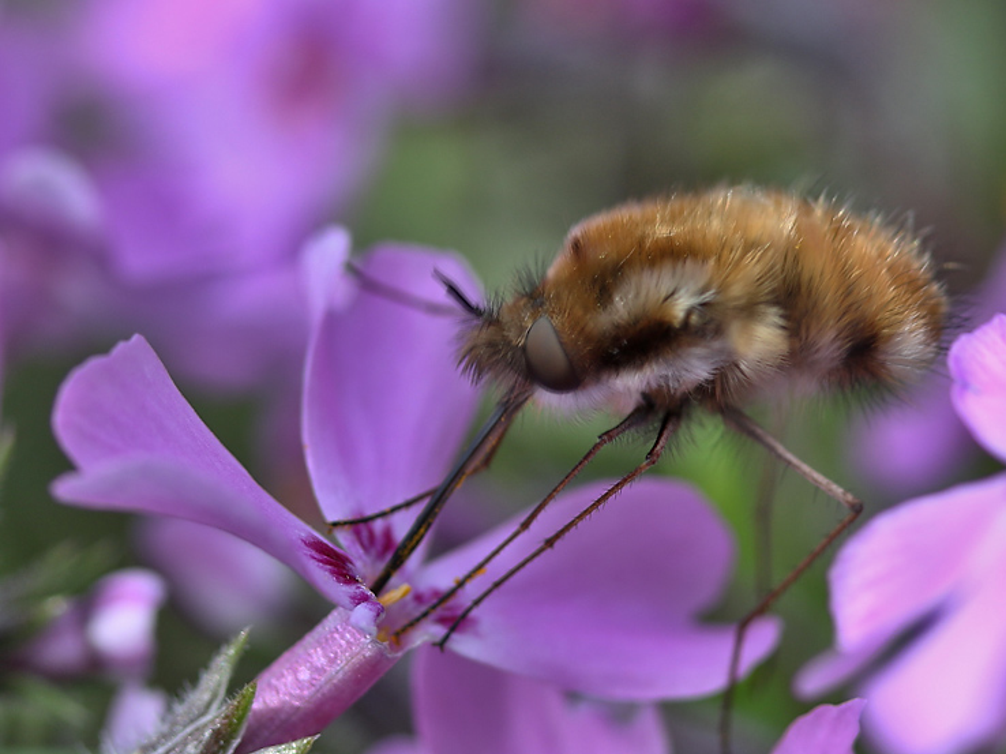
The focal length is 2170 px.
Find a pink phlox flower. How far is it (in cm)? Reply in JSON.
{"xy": [380, 466], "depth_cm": 5.1}
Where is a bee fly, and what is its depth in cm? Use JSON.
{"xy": [694, 338], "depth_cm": 4.8}
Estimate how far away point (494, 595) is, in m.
0.05
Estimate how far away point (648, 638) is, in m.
0.05
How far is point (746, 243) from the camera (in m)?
0.05
